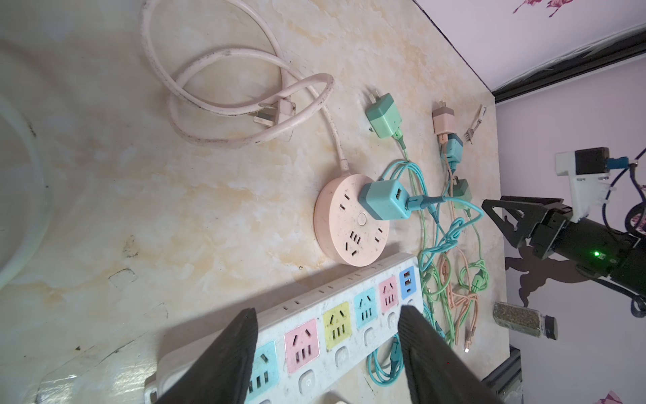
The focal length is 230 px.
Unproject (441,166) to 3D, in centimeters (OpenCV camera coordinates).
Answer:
(23.3, -4.9, 45.8)

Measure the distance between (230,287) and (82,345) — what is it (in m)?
0.090

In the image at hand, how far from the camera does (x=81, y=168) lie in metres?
0.149

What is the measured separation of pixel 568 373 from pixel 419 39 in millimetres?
833

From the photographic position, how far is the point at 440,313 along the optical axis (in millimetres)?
410

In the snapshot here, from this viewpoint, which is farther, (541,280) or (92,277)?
(541,280)

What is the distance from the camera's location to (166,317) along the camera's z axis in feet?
0.556

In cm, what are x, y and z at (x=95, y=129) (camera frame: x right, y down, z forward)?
(-15.9, -4.0, 15.5)

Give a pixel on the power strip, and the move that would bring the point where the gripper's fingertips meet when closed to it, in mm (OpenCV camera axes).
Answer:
(337, 325), offset (12, 75, 134)

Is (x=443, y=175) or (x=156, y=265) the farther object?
(x=443, y=175)

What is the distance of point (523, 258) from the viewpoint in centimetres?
66.4

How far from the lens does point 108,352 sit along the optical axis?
150mm

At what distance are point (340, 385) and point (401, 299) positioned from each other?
0.118 meters

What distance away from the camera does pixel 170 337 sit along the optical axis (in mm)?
170

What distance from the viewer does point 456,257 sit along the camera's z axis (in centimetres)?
46.6

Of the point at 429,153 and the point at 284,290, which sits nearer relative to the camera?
the point at 284,290

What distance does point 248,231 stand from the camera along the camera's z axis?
0.695 feet

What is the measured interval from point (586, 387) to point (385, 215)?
749mm
